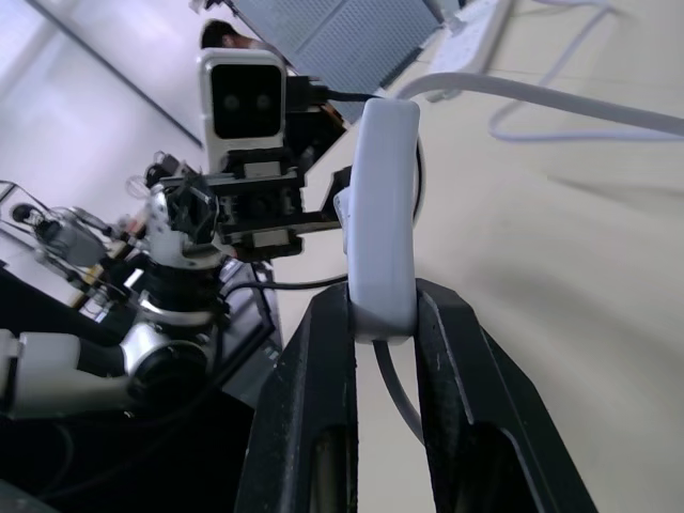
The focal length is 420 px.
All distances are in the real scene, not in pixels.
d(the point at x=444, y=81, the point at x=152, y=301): 0.320 m
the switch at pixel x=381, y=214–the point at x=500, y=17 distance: 0.643 m
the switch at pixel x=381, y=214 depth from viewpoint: 0.088 m
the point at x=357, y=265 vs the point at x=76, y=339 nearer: The point at x=357, y=265
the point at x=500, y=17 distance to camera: 0.593 m
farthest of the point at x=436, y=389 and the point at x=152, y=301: The point at x=152, y=301
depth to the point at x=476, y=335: 0.070 m
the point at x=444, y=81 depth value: 0.156 m
